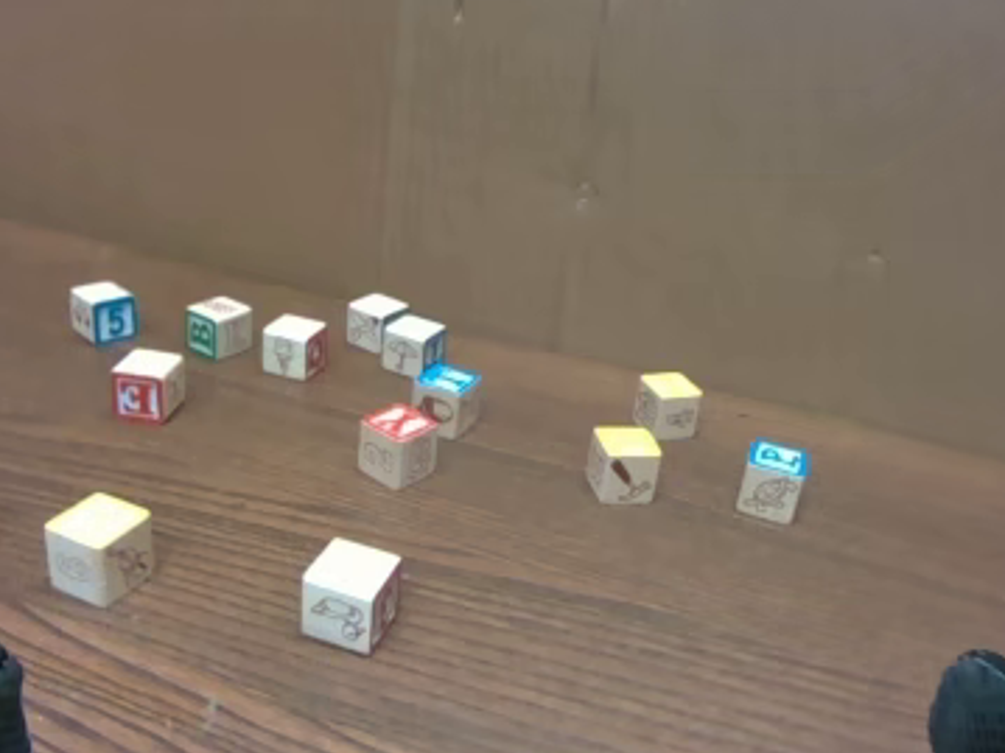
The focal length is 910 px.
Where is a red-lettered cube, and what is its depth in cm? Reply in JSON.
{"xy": [152, 368], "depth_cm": 49.9}
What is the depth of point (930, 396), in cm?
58.4
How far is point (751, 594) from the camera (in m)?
0.422
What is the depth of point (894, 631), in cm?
41.0
